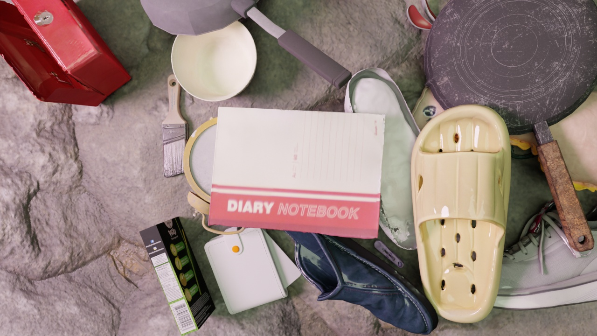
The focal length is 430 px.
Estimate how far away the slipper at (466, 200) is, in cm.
49.2
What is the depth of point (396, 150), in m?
0.531
